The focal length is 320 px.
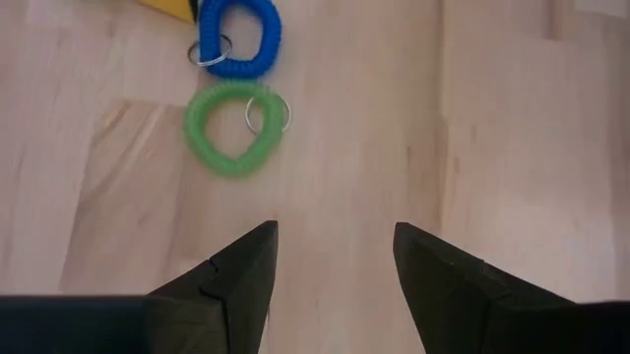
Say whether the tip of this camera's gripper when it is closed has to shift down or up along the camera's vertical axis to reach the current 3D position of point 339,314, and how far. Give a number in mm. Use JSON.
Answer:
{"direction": "down", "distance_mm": 50}

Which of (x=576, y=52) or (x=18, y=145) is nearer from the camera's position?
(x=18, y=145)

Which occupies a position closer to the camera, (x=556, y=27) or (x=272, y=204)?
(x=272, y=204)

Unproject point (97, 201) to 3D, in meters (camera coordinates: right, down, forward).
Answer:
(-0.105, 0.011, 0.154)

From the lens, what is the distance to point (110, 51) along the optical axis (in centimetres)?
16.7

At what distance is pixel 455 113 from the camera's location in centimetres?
18.7

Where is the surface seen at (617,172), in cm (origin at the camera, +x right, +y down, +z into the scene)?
(18.7, -0.3, 19.4)

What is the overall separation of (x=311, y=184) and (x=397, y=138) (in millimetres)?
56

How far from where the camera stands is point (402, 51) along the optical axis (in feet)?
0.620

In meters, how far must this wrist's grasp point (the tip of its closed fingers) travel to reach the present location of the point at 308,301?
0.067

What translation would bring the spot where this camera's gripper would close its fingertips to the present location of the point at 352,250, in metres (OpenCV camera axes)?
(0.010, 0.019, 0.057)

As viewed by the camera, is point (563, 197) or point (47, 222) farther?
point (563, 197)

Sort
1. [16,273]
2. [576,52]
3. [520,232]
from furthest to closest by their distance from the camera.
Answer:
[576,52], [520,232], [16,273]

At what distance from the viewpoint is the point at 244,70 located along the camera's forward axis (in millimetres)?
168

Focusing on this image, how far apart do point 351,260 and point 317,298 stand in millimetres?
26

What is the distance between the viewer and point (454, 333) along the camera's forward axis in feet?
0.232

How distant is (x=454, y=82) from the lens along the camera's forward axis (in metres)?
0.190

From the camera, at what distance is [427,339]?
8.3 centimetres

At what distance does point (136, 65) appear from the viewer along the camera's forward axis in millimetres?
168

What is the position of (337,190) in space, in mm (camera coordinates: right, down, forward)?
(13, 6, 170)

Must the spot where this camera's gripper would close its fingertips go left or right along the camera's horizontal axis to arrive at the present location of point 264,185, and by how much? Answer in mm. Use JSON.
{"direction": "left", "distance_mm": 36}

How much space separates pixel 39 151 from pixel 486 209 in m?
0.235

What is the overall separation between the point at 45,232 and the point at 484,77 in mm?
251

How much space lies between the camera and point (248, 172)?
165 mm

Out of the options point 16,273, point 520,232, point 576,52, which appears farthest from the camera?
point 576,52

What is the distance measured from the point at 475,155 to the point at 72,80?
8.75 inches

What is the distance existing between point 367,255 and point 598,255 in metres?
0.139
